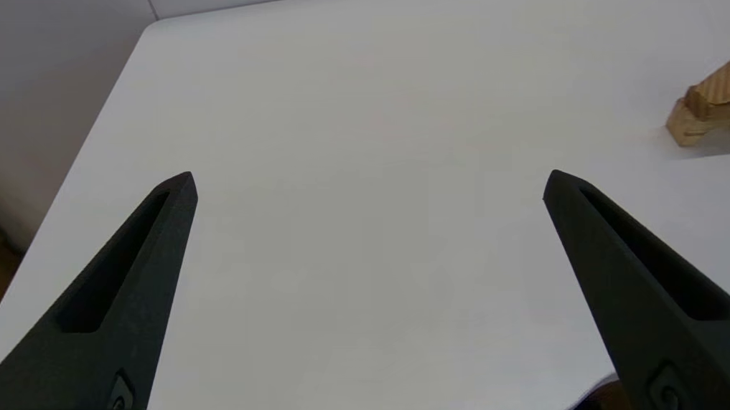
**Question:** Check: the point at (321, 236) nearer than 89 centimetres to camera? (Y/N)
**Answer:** Y

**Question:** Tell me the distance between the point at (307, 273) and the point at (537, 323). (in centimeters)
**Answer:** 16.4 centimetres

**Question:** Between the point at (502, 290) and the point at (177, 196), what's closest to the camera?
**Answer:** the point at (177, 196)

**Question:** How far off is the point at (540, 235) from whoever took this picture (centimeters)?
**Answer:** 35.1 centimetres

